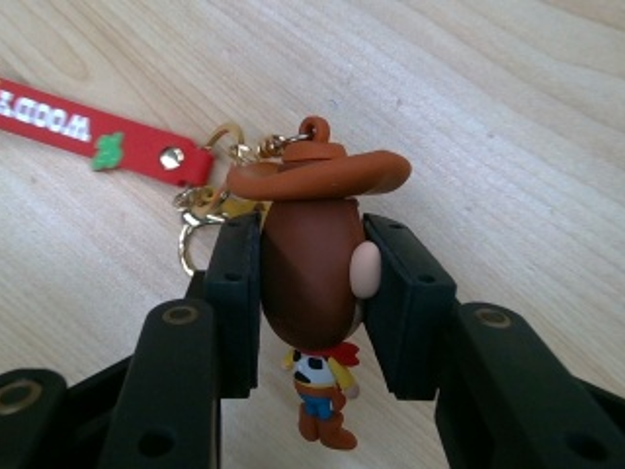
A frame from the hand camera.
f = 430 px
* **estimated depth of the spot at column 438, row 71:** 5.9 in
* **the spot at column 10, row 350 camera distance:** 5.4 in
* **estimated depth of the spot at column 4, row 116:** 5.2 in
